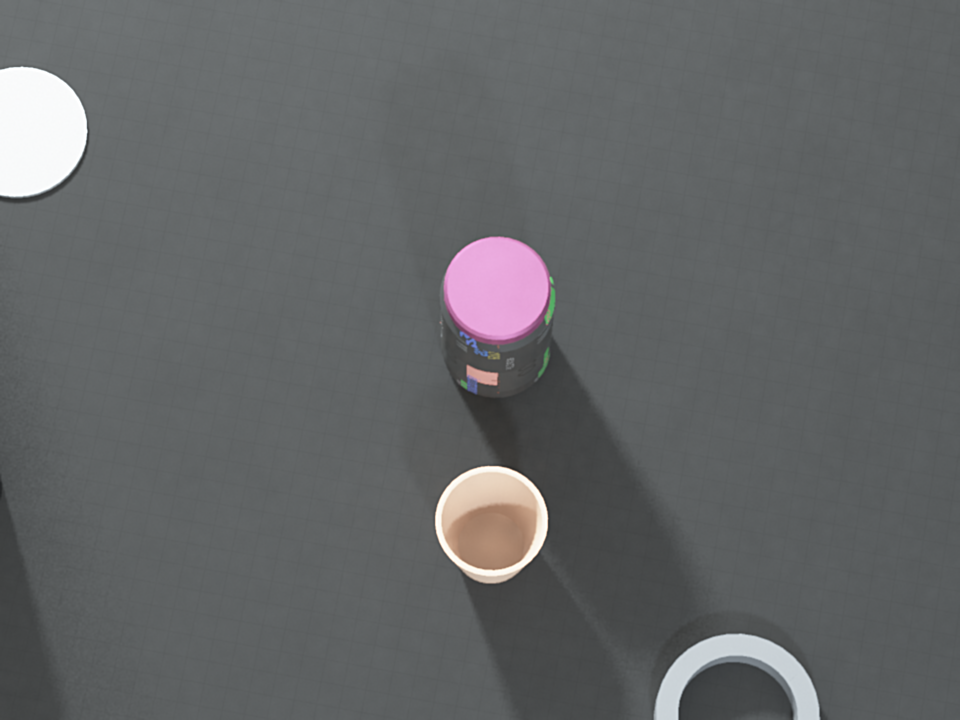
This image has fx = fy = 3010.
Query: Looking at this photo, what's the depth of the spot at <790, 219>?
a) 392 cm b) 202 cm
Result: b
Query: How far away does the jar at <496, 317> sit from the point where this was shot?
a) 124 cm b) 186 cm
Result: b
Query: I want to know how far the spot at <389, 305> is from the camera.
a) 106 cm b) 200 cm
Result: b
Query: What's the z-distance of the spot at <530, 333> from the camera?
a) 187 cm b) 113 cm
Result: a
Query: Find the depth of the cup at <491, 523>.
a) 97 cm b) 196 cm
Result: b
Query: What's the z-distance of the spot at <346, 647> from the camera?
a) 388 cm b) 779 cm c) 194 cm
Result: c
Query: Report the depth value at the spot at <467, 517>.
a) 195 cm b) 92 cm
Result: a
